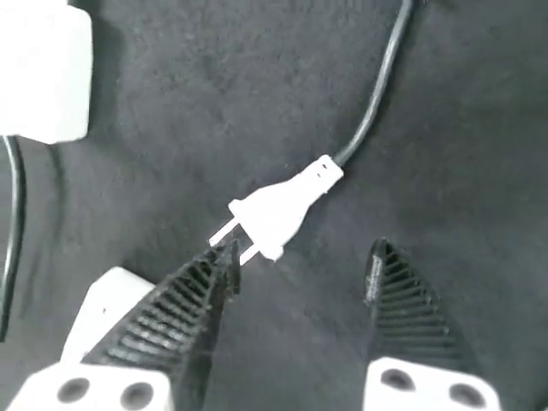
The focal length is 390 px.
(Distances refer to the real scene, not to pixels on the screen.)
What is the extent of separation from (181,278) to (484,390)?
75mm

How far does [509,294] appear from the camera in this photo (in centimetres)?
12.7

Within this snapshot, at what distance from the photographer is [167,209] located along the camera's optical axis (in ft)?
0.514

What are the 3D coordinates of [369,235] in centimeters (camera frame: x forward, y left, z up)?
(13.6, -3.5, -1.2)

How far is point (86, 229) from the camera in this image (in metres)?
0.170

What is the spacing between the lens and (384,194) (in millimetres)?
132

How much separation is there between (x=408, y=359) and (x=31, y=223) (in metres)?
0.169

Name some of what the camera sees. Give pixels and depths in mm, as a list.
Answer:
- white two-prong plug (274, 210): 134 mm
- white outlet block (43, 73): 137 mm

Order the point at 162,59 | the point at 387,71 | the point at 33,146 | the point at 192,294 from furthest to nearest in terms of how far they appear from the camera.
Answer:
the point at 33,146, the point at 162,59, the point at 387,71, the point at 192,294

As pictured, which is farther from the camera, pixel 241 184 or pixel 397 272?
pixel 241 184

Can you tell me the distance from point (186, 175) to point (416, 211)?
85mm

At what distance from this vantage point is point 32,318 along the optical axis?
190 millimetres

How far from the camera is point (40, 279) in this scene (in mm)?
184

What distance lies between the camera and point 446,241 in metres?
0.130

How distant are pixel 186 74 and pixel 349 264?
0.091 meters

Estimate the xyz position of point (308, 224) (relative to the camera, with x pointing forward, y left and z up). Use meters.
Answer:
(0.142, -0.014, -0.009)

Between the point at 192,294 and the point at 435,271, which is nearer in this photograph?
the point at 192,294

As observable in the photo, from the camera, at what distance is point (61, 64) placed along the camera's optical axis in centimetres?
13.9
